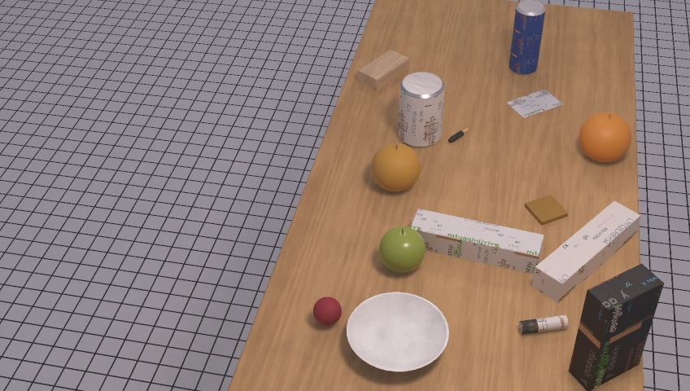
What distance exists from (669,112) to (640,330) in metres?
2.01

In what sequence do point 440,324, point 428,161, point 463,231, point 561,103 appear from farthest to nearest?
point 561,103 → point 428,161 → point 463,231 → point 440,324

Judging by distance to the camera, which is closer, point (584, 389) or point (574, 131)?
point (584, 389)

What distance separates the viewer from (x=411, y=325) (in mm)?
1280

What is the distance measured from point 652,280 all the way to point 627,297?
0.150ft

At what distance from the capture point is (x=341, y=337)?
127.1cm

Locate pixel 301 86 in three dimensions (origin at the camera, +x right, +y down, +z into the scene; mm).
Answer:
(-149, -371, 3154)

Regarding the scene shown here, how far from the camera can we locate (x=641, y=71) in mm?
3190

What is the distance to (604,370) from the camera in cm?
118.2

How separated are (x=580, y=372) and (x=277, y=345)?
40.3 cm

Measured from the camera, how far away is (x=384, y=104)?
1674 millimetres

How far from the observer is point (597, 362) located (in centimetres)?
115.7

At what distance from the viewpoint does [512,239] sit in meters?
1.35

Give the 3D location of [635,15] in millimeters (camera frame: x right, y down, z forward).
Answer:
(1091, -673, 3464)

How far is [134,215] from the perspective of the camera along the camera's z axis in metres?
2.68

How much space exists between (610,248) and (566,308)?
0.410 feet

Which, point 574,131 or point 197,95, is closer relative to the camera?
point 574,131
